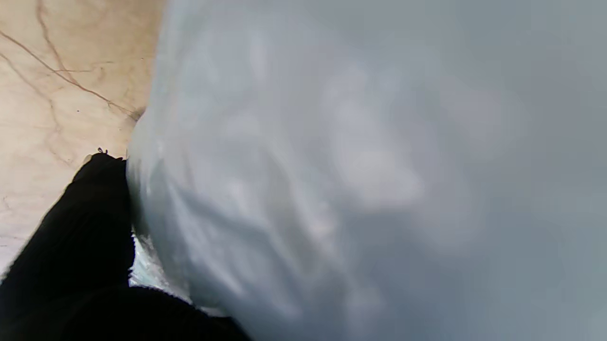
Prompt: For the spot at (128, 108) and the spot at (87, 47), which is farther from the camera?
Response: the spot at (128, 108)

Prompt: Depth to the spot at (93, 137), please.
Response: 138 millimeters

Prompt: Would you say the spot at (28, 199) lies more than 87 millimeters from where the camera is? Reply YES or NO.
Response: YES

Prompt: I'm trying to tell which is farther from the camera, the spot at (61, 145) or the spot at (45, 76).
Response: the spot at (61, 145)

Prompt: At what distance from the camera does the spot at (66, 61) appear?
Response: 93 millimeters

Prompt: Distance of the spot at (28, 199) relative to the spot at (45, 76)?
Response: 167 millimeters

Prompt: Length of the straight line joining the spot at (87, 47) and the spot at (61, 145)?
Response: 81 millimeters

